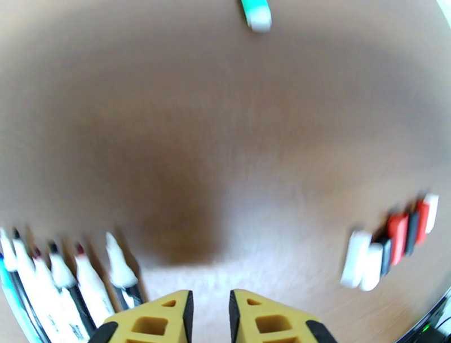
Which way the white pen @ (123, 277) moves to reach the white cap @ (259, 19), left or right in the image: right.
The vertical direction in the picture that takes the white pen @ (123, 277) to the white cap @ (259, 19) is up.
